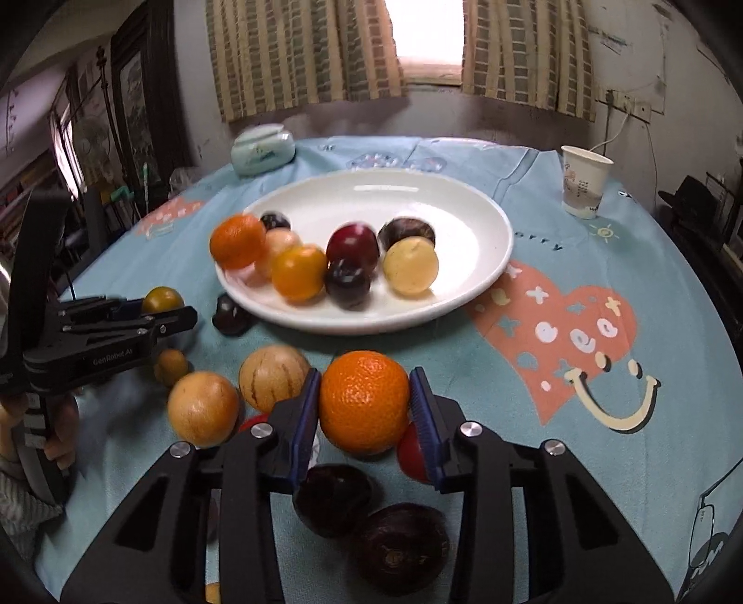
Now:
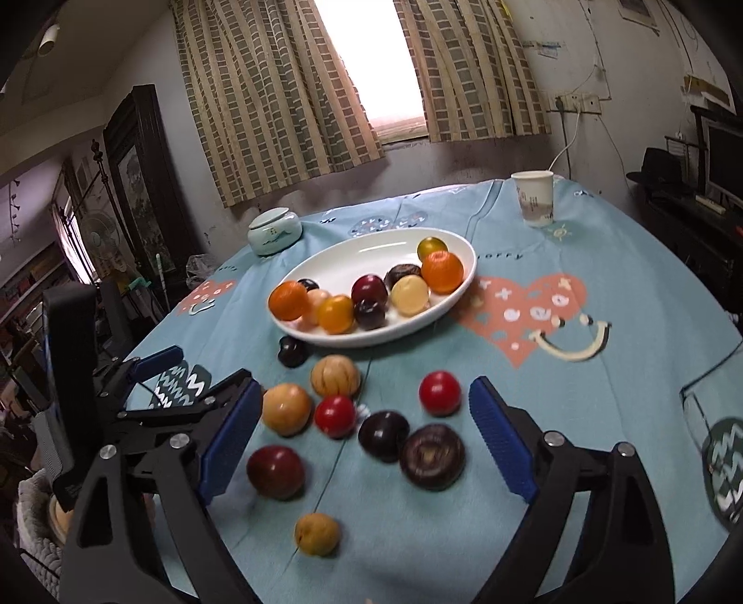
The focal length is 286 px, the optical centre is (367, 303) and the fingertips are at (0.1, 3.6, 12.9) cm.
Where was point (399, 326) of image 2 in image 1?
[385, 318]
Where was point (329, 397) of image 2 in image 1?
[260, 412]
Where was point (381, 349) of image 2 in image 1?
[354, 342]
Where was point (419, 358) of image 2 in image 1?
[408, 370]
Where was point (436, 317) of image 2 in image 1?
[443, 313]
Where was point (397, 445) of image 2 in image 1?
[350, 521]
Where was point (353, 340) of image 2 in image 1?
[312, 326]
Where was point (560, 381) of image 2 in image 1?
[595, 458]
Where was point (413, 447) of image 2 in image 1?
[373, 535]
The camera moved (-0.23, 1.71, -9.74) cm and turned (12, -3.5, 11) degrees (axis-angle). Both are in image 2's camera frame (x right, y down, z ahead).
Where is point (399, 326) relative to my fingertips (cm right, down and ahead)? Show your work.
In image 1: (385, 318)
Lens distortion: small
With the camera's turn undone = (385, 318) rotated by (-12, 3.5, -11) degrees = (412, 374)
Parallax in y = 374 − 326 = 48 px
Pixels from centre = 374 − 303 = 71 px
Depth = (focal length × move down − pixels from centre × move ahead) / parallax = (286 × 1.71 − 71 × (-9.74)) / 48 = (489.06 − (-691.54)) / 48 = 1180.6 / 48 = 24.6 cm
Right of the camera = (x − centre x) × depth / focal length = (399 − 367) × 24.6 / 286 = 2.8 cm
Down from the camera = (y − centre y) × depth / focal length = (326 − 303) × 24.6 / 286 = 2.0 cm
From the fingertips = (right, down, depth) − fingertips = (2.8, 2.0, 24.6) − (0.1, 3.6, 12.9) = (2.7, -1.6, 11.7) cm
Would the fingertips close on that exact spot? no
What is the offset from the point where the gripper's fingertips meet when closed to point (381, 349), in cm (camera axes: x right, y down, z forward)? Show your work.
In image 1: (354, 342)
Lens distortion: small
With the camera's turn undone = (354, 342) rotated by (-12, 3.5, -11) degrees = (385, 406)
Parallax in y = 406 − 349 = 57 px
Pixels from centre = 406 − 303 = 103 px
Depth = (focal length × move down − pixels from centre × move ahead) / parallax = (286 × 1.71 − 103 × (-9.74)) / 57 = (489.06 − (-1003.22)) / 57 = 1492.28 / 57 = 26.2 cm
Right of the camera = (x − centre x) × depth / focal length = (381 − 367) × 26.2 / 286 = 1.3 cm
Down from the camera = (y − centre y) × depth / focal length = (349 − 303) × 26.2 / 286 = 4.2 cm
From the fingertips = (right, down, depth) − fingertips = (1.3, 4.2, 26.2) − (0.1, 3.6, 12.9) = (1.2, 0.6, 13.3) cm
Would the fingertips close on that exact spot? no
